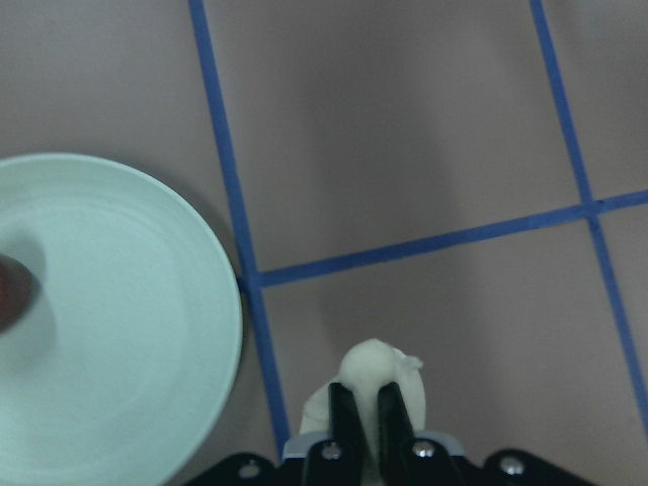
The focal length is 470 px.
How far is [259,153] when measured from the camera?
11.97 inches

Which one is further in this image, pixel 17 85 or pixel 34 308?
pixel 17 85

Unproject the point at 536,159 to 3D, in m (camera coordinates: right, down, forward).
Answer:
(0.148, -0.059, 0.334)

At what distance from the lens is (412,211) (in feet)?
1.028

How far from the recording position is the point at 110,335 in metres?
0.268

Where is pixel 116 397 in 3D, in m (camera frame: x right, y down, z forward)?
(-0.119, 0.087, 0.263)

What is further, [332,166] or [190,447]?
[332,166]

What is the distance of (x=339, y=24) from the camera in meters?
0.328

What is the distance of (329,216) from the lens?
0.304 m

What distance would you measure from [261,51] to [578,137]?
0.772 ft

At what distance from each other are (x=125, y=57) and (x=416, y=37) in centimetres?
19.9

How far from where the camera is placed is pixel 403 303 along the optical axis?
0.991 ft

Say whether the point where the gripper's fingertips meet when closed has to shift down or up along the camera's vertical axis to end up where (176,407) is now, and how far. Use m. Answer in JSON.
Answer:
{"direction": "down", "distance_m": 0.034}

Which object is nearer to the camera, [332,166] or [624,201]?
[332,166]

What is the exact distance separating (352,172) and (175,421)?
185 millimetres

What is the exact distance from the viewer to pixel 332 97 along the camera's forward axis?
318mm

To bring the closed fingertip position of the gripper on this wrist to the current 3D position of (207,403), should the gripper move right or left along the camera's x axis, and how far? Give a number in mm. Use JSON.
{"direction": "left", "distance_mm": 78}

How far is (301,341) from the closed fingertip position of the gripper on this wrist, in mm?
131

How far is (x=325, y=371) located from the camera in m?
0.287

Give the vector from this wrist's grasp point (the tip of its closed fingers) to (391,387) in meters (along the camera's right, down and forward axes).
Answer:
(0.009, -0.011, -0.008)

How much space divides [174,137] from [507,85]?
0.237m

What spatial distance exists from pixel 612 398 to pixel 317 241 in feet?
0.737

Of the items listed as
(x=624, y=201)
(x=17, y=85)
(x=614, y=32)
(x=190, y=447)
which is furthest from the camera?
(x=614, y=32)

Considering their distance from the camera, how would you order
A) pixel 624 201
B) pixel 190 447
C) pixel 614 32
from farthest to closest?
pixel 614 32
pixel 624 201
pixel 190 447

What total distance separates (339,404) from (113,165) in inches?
7.63

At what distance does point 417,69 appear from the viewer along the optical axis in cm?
33.2

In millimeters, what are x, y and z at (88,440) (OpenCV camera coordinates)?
(-132, 109, 256)
